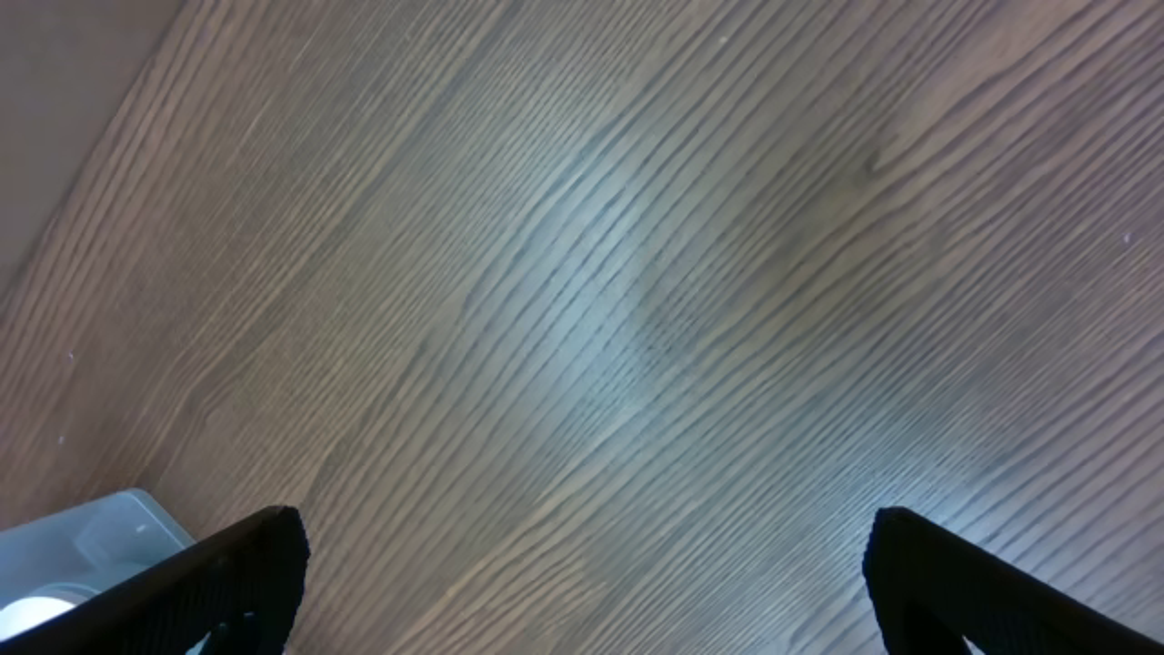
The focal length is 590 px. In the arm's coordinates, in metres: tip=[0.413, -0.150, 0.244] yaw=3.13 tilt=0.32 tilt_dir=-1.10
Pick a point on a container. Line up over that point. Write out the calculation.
Container: at (82, 544)
Going straight down, the gripper lands at: (645, 325)
Error right in the image ≈ -0.361 m
Error up in the image ≈ -0.151 m
Image right, in the arm's axes = (cos(yaw), sin(yaw)) = (cos(3.13), sin(3.13)) = (-1.000, 0.012)
Image up, in the arm's axes = (-sin(yaw), cos(yaw)) = (-0.012, -1.000)
Move = error right × image right + error up × image up = -0.361 × (-1.000, 0.012) + (-0.151) × (-0.012, -1.000) = (0.363, 0.147) m
New position = tip + move = (0.413, -0.150) + (0.363, 0.147) = (0.776, -0.003) m
Length of the move = √(0.363² + 0.147²) = 0.392 m
Already lined up (within 0.02 m)? 0.392 ≥ 0.02, so no
